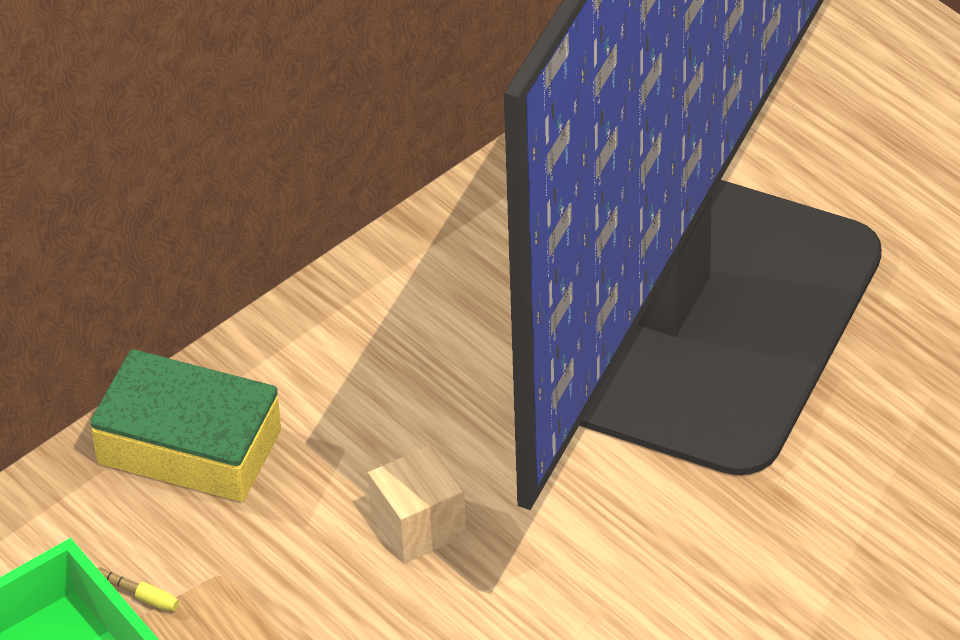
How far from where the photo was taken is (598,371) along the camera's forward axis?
2245mm

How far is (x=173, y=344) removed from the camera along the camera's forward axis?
9.489 feet

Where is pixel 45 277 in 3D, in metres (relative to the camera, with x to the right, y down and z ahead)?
(-0.302, -0.030, 2.740)

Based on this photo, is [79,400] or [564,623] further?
[79,400]

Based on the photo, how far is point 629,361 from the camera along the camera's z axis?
7.902ft

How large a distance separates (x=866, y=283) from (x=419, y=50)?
56.5 centimetres

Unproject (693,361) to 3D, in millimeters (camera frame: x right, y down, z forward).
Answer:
(130, 25, 2407)

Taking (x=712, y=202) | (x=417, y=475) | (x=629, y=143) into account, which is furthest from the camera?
(x=712, y=202)

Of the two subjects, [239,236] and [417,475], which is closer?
[417,475]

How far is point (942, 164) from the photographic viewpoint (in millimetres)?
2527

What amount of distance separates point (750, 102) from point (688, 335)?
0.15m

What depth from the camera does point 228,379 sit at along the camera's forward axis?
7.770 feet

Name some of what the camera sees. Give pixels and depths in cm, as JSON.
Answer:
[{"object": "sponge", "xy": [186, 425], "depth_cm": 234.5}, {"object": "cube", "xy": [417, 504], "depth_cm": 229.6}]

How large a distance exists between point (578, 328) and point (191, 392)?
0.960ft

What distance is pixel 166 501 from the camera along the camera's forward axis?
235.7cm

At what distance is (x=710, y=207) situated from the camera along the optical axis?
2.40 metres

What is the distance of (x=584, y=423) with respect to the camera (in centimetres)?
238.2

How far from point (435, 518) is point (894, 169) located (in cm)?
42.2
